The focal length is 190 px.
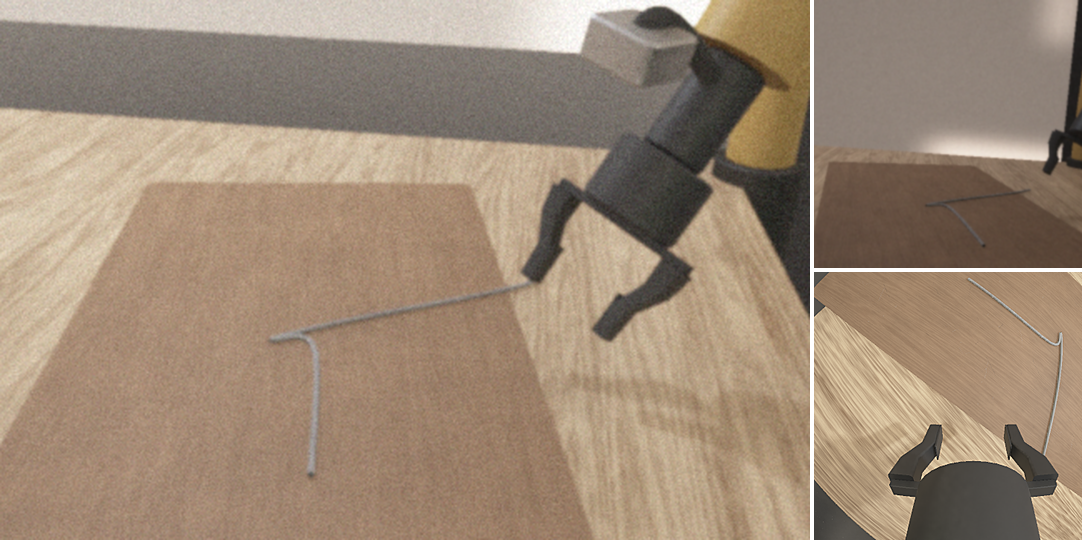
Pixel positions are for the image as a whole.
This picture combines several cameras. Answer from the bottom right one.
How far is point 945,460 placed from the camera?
0.206 meters

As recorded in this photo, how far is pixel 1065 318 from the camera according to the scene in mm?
230

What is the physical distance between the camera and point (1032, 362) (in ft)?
0.723

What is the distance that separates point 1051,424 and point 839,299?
31.8cm

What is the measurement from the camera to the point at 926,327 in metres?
0.206

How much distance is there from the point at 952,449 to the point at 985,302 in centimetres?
18.5

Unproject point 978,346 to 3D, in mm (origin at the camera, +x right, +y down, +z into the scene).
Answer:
(34, -70, 213)

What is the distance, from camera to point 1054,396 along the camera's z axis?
223 millimetres

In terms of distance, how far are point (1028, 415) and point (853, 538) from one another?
119.9cm

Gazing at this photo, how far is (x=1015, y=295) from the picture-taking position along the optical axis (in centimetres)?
22.1

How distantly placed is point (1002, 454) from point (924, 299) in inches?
8.18

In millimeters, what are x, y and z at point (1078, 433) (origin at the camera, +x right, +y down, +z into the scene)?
(187, 41, 227)

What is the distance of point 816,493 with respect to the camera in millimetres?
835

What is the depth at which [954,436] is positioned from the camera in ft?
0.682

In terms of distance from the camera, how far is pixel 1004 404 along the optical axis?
0.704 feet

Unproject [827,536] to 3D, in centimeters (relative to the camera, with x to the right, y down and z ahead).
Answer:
(-76.9, 79.2, 82.7)
